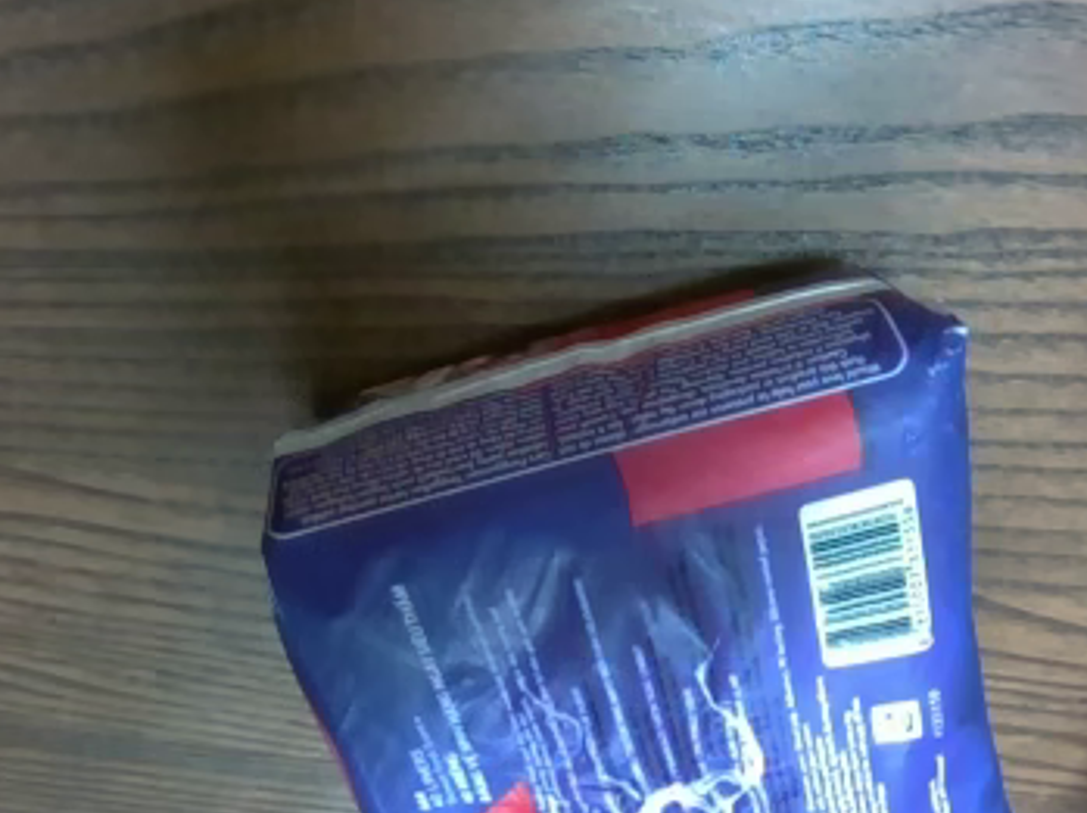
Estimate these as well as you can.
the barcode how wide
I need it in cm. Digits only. 1.9
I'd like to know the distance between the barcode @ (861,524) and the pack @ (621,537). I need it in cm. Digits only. 3.8
